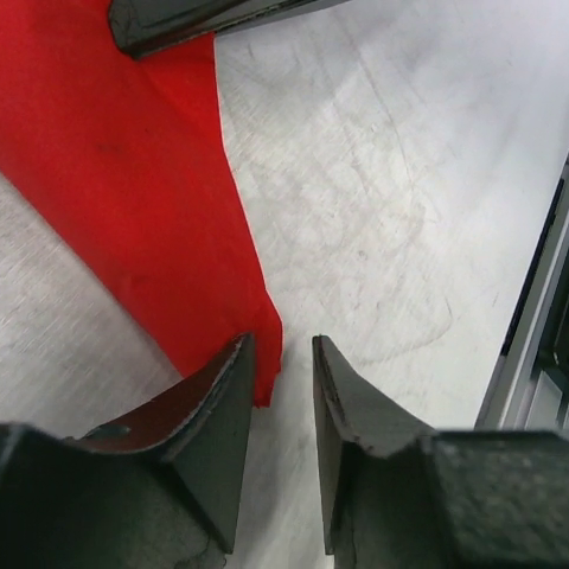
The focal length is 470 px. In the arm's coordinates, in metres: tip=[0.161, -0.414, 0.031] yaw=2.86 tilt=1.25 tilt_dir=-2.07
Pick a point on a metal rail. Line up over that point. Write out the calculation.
Metal rail: pixel (554, 241)
Going straight down, the gripper lands at: (266, 348)
Error right in the image ≈ 0.198 m
Error up in the image ≈ 0.086 m
Image right, in the arm's axes = (cos(yaw), sin(yaw)) = (cos(2.86), sin(2.86)) = (-0.961, 0.278)
Image up, in the arm's axes = (-sin(yaw), cos(yaw)) = (-0.278, -0.961)
Move = error right × image right + error up × image up = 0.198 × (-0.961, 0.278) + 0.086 × (-0.278, -0.961) = (-0.214, -0.028) m
New position = tip + move = (0.161, -0.414) + (-0.214, -0.028) = (-0.053, -0.442) m
Length of the move = √((-0.214)² + (-0.028)²) = 0.216 m
Lined up already (within 0.02 m)? 0.216 ≥ 0.02, so no
